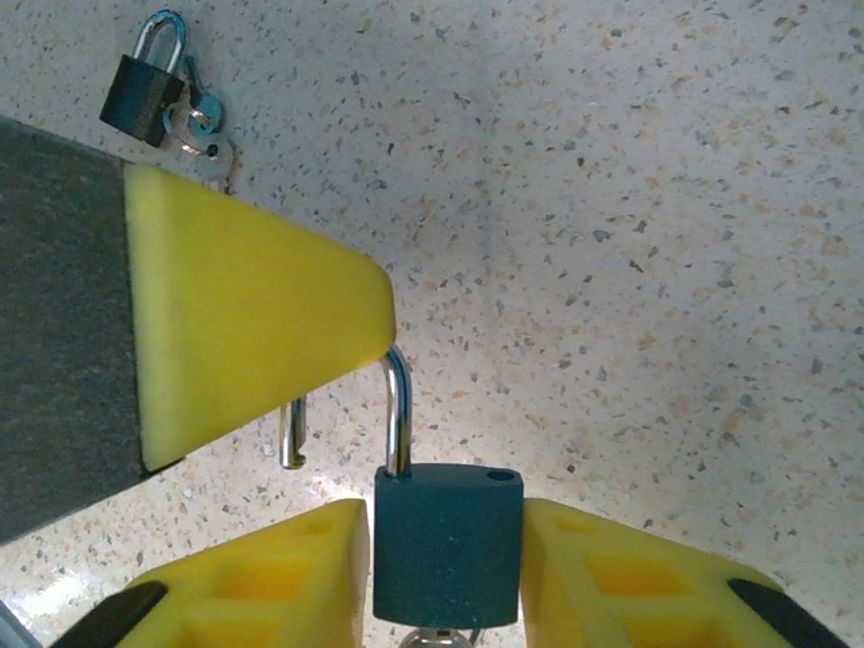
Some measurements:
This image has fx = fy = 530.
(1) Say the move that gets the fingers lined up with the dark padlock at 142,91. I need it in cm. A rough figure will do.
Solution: 11 centimeters left; 7 centimeters up
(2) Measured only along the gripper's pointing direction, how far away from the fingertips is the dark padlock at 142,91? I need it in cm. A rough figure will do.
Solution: 15 centimeters
